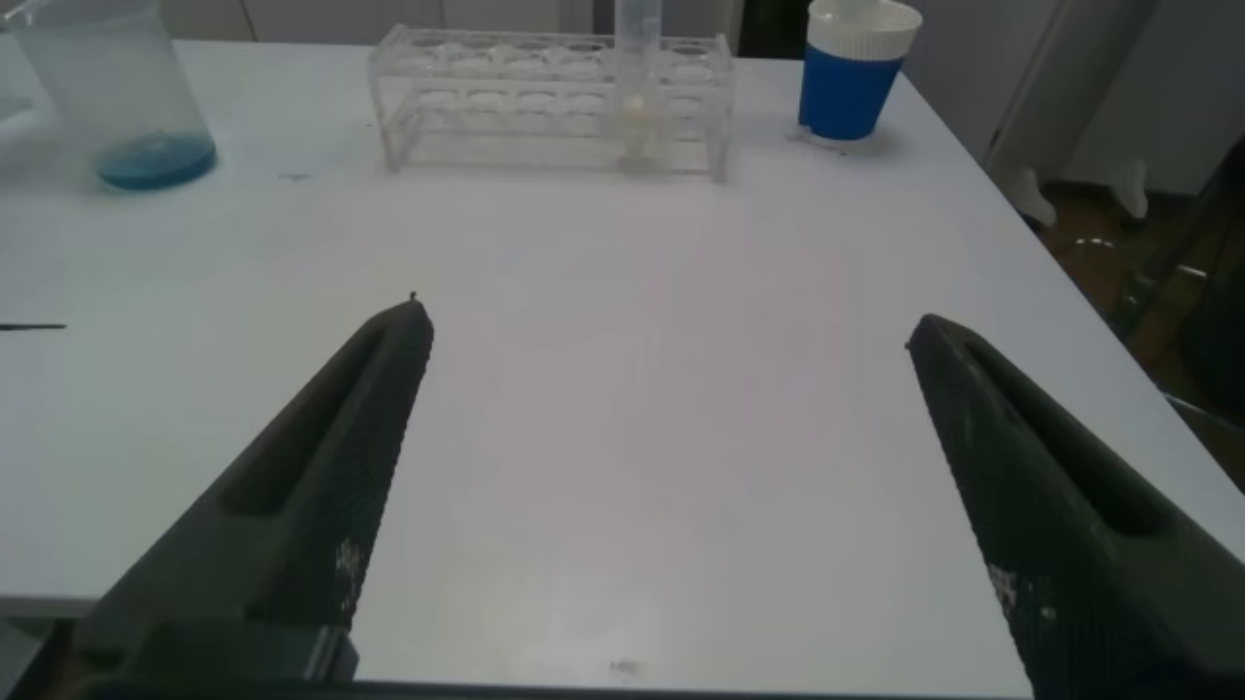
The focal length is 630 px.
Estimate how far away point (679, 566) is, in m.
0.239
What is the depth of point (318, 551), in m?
0.077
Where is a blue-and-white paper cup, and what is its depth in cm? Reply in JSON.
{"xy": [862, 30], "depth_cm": 42.1}
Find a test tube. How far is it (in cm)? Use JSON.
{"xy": [642, 76], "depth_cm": 41.6}
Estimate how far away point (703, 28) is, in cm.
112.4
